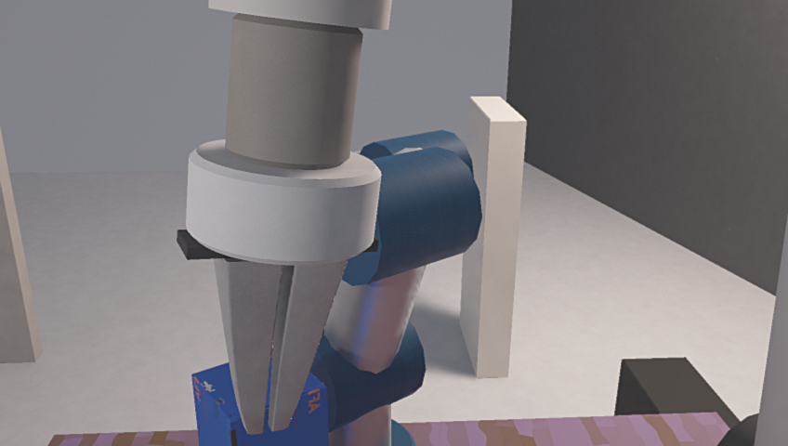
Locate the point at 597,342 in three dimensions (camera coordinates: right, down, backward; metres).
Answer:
(0.790, 0.465, -2.769)

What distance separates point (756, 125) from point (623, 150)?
97.8cm

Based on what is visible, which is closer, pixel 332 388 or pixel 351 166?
pixel 351 166

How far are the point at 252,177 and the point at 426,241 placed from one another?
1.002ft

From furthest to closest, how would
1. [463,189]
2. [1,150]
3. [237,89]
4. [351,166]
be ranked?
[1,150], [463,189], [351,166], [237,89]

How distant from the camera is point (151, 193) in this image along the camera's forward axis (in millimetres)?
4485

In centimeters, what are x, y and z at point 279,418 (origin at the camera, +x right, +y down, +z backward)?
(-5.5, 9.3, -34.0)

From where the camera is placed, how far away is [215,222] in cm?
27.8

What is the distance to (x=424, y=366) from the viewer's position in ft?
2.299

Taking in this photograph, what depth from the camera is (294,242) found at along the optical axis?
27.5 centimetres

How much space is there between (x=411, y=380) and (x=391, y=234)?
0.712 feet

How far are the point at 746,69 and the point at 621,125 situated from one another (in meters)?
0.961

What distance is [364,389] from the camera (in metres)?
0.658

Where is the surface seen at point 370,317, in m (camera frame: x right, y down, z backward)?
(-0.021, 0.082, -0.617)

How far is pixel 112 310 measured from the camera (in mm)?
2994

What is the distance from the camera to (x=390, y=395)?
68.6 centimetres

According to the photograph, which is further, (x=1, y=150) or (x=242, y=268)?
(x=1, y=150)

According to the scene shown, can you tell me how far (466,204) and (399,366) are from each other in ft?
0.626

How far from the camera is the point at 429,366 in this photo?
2598 millimetres

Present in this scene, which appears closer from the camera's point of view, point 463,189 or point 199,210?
point 199,210

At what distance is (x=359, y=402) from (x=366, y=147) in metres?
0.306

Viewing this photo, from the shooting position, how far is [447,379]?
251.8 cm

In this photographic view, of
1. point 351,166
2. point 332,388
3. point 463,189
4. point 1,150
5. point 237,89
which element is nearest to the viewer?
point 237,89
